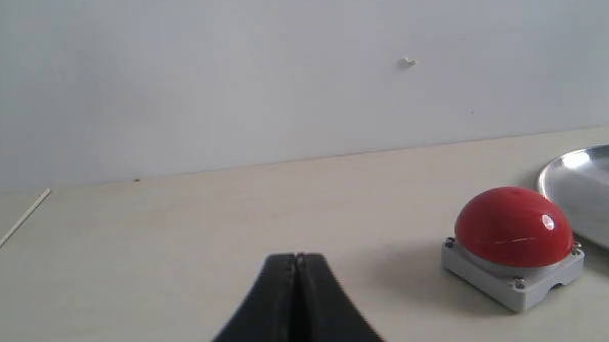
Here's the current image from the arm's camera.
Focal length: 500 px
The red button located at column 510, row 225 lies ahead of the gripper tips, along the gripper axis, by 25.6 cm.
The left/right displacement of the red button located at column 510, row 225 relative to the tool tip is 17.1 cm right.
